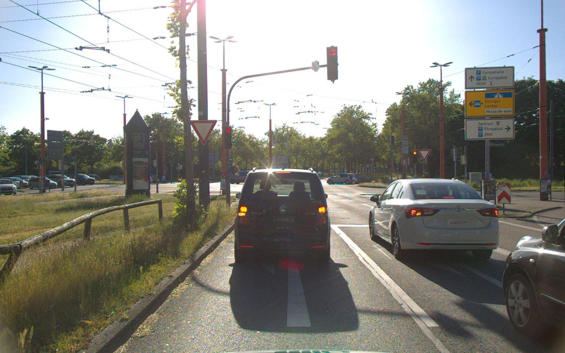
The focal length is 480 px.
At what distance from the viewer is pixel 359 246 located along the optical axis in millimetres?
10455

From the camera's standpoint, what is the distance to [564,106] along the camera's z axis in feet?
200

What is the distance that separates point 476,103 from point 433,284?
17463 mm

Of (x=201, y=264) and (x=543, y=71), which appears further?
(x=543, y=71)

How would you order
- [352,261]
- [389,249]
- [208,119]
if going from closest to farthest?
[352,261], [389,249], [208,119]

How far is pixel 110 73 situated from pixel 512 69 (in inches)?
732

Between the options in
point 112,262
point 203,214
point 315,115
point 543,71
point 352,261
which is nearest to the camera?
point 112,262

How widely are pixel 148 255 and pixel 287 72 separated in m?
11.0

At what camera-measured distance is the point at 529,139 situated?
212 feet

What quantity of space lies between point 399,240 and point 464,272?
159 centimetres

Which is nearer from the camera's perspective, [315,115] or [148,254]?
[148,254]

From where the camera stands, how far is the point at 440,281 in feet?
23.4

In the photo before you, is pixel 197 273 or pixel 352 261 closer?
pixel 197 273

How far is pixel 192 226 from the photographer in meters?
11.8

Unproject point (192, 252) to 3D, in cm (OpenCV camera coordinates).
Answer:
(-165, 132, 833)

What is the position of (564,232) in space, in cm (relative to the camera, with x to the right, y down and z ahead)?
(246, 50, 421)

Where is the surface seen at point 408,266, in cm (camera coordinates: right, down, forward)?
(208, 152, 819)

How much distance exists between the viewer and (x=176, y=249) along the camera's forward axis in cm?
854

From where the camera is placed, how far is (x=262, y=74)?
1773 centimetres

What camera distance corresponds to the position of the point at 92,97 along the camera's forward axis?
23.9 meters

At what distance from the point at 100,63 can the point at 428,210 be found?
17520 millimetres

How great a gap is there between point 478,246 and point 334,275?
262 centimetres

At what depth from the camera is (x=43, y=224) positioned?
541 inches
